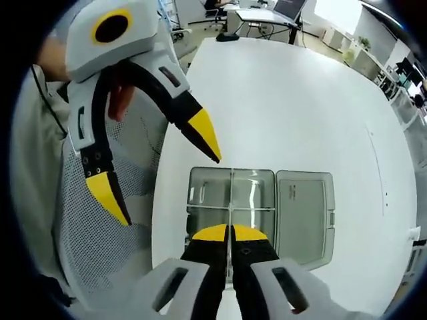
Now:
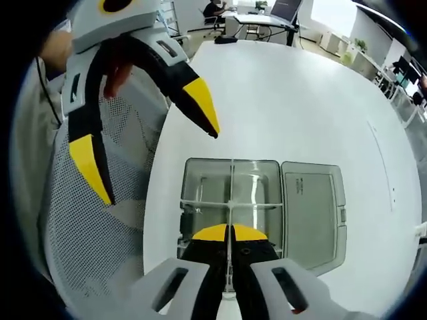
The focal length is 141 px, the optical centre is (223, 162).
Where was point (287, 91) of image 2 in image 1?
[287, 95]
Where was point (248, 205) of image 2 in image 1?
[246, 209]
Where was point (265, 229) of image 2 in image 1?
[261, 228]
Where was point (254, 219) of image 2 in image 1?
[252, 219]
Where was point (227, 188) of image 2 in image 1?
[228, 191]
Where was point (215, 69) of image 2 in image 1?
[216, 70]
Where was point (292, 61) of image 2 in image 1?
[293, 61]
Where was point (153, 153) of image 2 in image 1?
[158, 153]
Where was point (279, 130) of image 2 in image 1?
[277, 136]
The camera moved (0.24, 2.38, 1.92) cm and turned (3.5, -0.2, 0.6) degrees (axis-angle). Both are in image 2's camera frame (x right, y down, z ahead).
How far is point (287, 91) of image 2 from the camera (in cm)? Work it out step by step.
Same point in image 1: (287, 95)
Lens distortion: too large to triangulate
Estimated depth ~ 28.8 cm
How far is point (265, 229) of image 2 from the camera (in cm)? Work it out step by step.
Same point in image 1: (261, 228)
Lens distortion: too large to triangulate
Estimated depth ~ 17.5 cm
